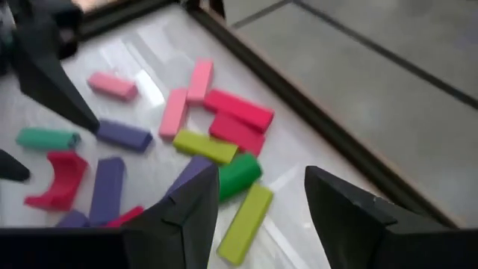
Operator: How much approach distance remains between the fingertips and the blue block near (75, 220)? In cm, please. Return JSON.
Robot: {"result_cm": 10.8}
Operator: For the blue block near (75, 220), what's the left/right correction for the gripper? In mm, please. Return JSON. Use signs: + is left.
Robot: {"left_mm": 182}
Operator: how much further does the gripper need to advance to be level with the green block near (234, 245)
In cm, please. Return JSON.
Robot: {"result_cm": 8.0}
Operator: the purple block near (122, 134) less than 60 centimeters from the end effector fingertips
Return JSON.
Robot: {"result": true}
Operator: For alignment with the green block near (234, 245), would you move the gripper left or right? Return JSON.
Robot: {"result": "left"}
